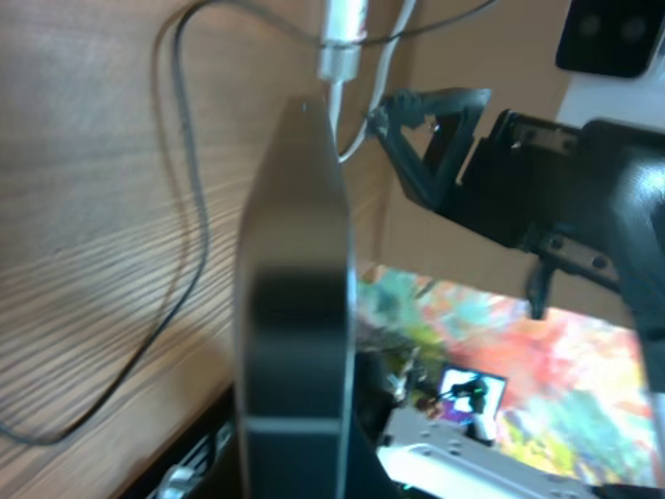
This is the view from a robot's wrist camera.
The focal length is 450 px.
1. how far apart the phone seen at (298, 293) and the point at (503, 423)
Approximately 2.86 m
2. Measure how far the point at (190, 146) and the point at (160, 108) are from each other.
Approximately 0.04 m
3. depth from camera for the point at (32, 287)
Approximately 0.23 m
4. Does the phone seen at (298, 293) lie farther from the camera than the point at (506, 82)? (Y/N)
N
